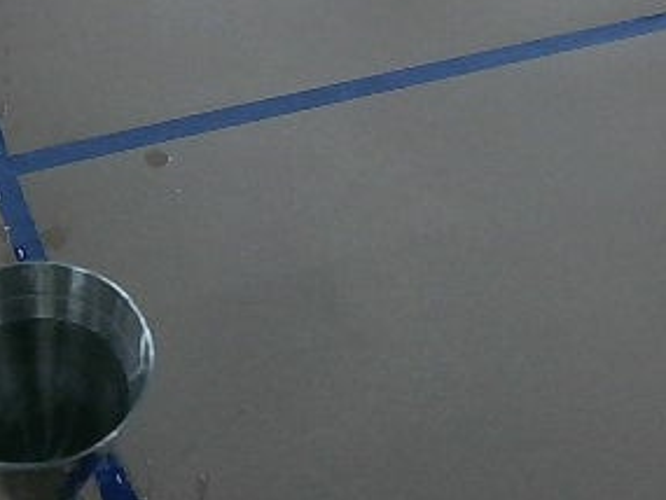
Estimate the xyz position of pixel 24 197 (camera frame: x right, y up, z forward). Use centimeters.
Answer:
(-11.1, 1.9, 38.5)

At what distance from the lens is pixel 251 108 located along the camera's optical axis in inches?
17.02

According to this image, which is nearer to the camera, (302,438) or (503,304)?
(302,438)

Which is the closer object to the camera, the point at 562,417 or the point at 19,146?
the point at 562,417

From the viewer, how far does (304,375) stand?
358 mm

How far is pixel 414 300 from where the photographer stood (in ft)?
1.26

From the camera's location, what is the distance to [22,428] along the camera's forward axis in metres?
0.24

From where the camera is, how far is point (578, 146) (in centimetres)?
44.9

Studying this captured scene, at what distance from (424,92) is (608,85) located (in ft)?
0.28

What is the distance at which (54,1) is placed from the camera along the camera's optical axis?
454 mm

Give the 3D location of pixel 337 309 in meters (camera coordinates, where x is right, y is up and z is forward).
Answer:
(0.001, -0.021, 0.377)

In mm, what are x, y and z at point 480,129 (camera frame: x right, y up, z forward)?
(60, 49, 446)

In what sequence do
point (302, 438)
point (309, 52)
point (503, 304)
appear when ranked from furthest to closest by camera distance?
point (309, 52) → point (503, 304) → point (302, 438)

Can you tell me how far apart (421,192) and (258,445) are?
0.422 ft

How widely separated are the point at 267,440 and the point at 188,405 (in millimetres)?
28

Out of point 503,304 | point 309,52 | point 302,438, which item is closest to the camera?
point 302,438

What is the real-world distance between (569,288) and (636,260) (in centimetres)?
3.3

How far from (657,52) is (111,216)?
0.859 feet

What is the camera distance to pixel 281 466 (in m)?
0.34

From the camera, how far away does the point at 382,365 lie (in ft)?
1.20

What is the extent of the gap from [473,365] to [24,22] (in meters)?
0.23

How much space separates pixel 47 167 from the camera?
1.297 ft
